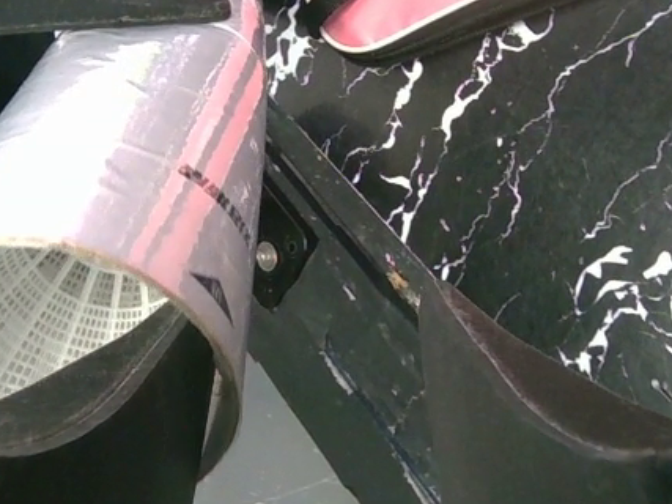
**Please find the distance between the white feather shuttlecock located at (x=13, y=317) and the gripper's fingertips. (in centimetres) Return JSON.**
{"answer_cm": 6}

